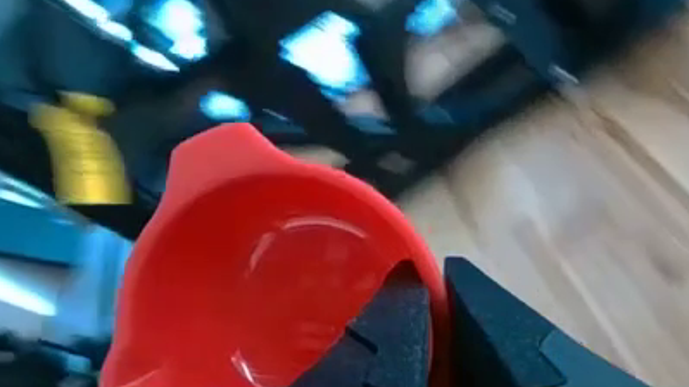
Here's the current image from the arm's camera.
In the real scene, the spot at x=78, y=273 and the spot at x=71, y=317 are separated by 28.1 centimetres, point to point.
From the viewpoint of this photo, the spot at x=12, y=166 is 37.1 centimetres away.
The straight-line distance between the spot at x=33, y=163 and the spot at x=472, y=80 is 33.6 centimetres.
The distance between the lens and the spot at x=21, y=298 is 276.1 centimetres.
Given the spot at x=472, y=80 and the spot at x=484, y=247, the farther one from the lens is the spot at x=472, y=80.
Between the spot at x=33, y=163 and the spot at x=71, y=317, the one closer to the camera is the spot at x=33, y=163.
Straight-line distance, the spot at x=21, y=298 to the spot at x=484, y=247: 290.5 centimetres.
